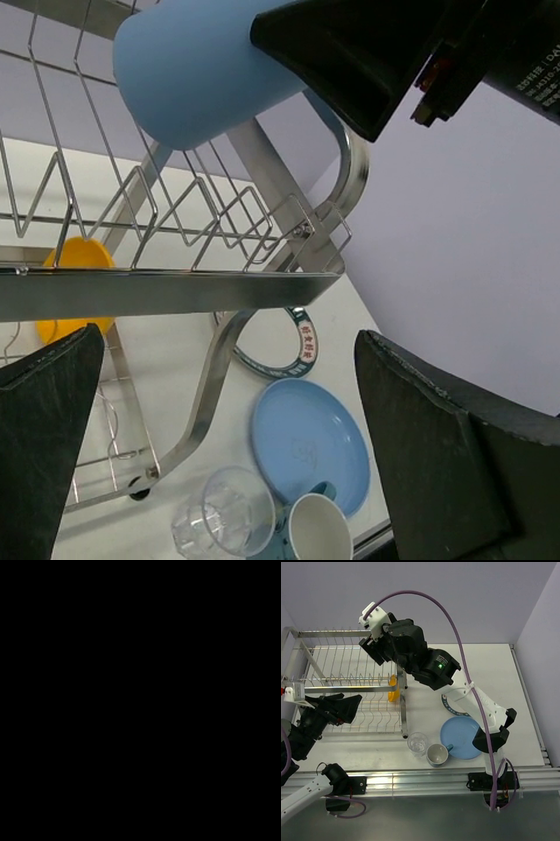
is the gripper right of the blue tumbler at x=195, y=76
Answer: Yes
find the forward offset of the blue tumbler at x=195, y=76 from the fingertips along the gripper's pointing direction
Answer: 15.5 cm
